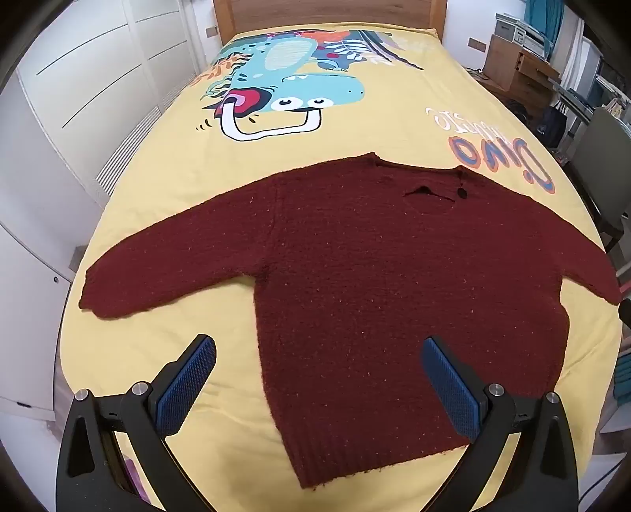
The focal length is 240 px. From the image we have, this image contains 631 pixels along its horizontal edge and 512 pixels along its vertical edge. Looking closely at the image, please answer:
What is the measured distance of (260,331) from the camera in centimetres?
27.9

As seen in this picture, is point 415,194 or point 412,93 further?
point 412,93

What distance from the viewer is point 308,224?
0.339m

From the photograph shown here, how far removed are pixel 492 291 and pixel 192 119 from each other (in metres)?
0.797

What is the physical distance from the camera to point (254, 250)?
0.319 metres

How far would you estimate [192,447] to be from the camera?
0.692 ft

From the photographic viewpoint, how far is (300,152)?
421mm

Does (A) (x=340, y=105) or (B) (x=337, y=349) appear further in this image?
(A) (x=340, y=105)

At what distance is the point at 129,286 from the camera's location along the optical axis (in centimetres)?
30.8

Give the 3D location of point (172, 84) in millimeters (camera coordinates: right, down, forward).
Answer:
(-863, -1059, 939)

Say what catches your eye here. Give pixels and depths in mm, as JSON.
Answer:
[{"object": "small dark red knitted sweater", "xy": [375, 268], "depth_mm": 309}, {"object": "yellow bed cover", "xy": [165, 184], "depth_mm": 412}]

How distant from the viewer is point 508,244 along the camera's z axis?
1.048 feet

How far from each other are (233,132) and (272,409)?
1.768ft

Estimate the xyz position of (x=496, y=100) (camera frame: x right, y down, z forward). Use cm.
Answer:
(80.5, -74.1, 67.8)

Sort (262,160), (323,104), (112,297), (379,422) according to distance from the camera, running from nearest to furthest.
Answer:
(379,422)
(112,297)
(262,160)
(323,104)

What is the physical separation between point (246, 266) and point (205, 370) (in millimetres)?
221

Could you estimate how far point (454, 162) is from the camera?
1.372 feet

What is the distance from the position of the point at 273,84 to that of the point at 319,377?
800mm
